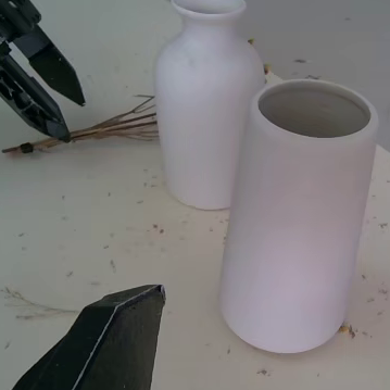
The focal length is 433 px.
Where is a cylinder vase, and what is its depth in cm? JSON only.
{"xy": [294, 214], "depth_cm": 19.9}
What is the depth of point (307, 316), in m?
0.240
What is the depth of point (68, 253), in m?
0.306
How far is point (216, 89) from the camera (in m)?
0.278
